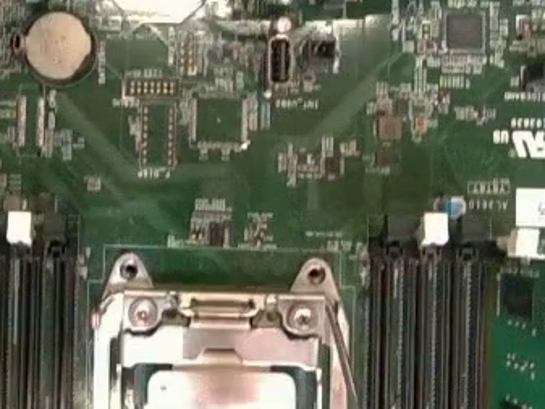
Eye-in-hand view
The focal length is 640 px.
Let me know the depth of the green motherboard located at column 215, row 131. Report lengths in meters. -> 0.194m
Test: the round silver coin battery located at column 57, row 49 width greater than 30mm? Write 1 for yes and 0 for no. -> 0
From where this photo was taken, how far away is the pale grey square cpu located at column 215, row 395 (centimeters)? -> 18.4cm
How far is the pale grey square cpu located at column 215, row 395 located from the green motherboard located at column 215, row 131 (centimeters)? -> 7.7cm
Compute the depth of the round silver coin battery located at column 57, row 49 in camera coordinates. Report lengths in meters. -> 0.190m
